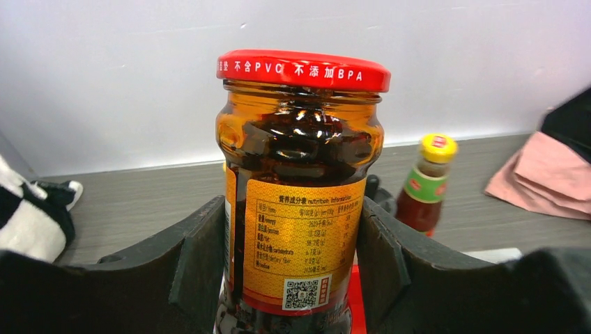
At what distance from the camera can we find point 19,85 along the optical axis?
0.466 meters

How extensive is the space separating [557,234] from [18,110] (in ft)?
2.789

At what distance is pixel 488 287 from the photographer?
0.154 feet

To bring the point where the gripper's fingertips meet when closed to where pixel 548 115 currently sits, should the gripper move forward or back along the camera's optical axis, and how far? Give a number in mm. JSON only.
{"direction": "forward", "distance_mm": 40}

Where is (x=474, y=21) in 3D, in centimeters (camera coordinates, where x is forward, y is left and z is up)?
(46.6, -28.1, 23.0)

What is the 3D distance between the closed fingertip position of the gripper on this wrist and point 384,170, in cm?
41.6

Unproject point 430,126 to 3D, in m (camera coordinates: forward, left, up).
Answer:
(0.590, -0.266, 0.083)

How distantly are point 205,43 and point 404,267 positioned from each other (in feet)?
1.506

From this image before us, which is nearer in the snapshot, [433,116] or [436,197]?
[436,197]

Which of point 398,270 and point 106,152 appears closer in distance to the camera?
point 398,270

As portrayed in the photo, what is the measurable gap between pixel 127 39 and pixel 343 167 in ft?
1.535

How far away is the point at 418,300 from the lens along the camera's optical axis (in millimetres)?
70

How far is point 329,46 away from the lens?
18.60 inches

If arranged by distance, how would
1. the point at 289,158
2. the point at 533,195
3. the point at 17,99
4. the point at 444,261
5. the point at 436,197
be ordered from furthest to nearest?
1. the point at 17,99
2. the point at 533,195
3. the point at 436,197
4. the point at 289,158
5. the point at 444,261

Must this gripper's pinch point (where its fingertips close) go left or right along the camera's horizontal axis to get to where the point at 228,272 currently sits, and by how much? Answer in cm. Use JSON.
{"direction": "left", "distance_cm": 2.4}

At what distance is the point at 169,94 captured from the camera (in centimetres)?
49.8

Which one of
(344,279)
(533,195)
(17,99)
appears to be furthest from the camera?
(17,99)

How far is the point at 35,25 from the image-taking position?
413 millimetres

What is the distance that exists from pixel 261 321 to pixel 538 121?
727 mm

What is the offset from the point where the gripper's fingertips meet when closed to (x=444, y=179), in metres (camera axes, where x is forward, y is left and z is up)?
(0.149, -0.151, 0.007)

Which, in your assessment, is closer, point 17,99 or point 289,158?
point 289,158

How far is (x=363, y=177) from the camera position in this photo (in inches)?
4.24

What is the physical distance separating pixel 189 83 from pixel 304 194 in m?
0.455

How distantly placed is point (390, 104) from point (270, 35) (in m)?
0.248

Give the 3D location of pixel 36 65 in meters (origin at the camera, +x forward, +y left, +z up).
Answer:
(0.447, 0.388, 0.156)

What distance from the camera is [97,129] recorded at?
52.7 cm

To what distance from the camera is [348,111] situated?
0.095 metres
